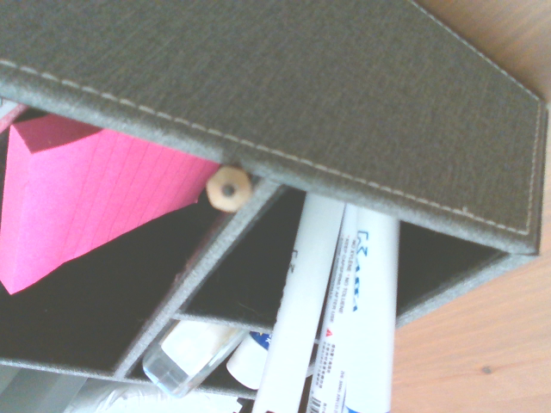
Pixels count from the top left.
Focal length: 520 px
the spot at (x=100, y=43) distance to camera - 108 millimetres
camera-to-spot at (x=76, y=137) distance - 157 millimetres
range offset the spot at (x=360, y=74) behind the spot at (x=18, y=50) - 44 millimetres
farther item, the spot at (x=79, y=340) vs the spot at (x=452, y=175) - The spot at (x=79, y=340)
